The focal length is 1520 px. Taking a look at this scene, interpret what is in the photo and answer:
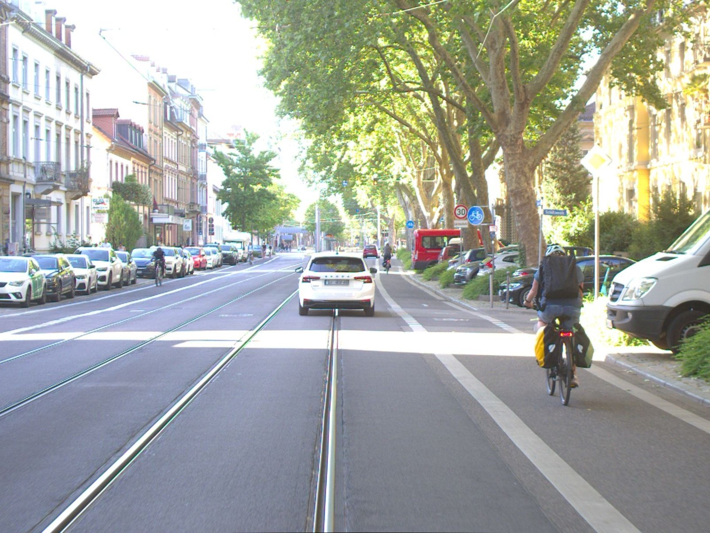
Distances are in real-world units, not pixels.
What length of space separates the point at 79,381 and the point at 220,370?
6.77ft

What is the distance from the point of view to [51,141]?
78.0 metres

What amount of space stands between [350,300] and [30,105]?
42.0m

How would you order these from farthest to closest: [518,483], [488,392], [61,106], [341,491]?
[61,106], [488,392], [518,483], [341,491]

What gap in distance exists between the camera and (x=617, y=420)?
14.5 meters

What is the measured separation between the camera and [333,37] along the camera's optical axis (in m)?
46.7

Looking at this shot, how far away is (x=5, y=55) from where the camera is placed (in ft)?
218

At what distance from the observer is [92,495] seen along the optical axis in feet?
31.2

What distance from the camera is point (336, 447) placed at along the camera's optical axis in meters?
12.1

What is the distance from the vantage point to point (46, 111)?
76.3 metres

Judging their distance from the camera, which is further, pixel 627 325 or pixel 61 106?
pixel 61 106

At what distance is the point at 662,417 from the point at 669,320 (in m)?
5.51

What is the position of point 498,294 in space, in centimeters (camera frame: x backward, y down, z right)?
(-4726, 85, 445)

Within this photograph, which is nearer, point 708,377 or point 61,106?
point 708,377

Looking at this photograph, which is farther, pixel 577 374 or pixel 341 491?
pixel 577 374

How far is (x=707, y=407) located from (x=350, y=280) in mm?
17692

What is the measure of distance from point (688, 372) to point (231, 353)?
6.58 meters

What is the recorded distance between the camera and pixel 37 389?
16582 millimetres

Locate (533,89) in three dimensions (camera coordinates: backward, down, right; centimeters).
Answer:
(-4671, -540, 548)

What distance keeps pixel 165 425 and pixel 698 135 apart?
64.9 m

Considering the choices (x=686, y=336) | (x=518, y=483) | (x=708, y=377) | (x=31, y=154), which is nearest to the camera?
(x=518, y=483)

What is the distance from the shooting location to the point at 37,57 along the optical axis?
73.6m

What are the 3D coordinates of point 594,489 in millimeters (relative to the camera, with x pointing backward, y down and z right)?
(-10118, 1473, 1594)
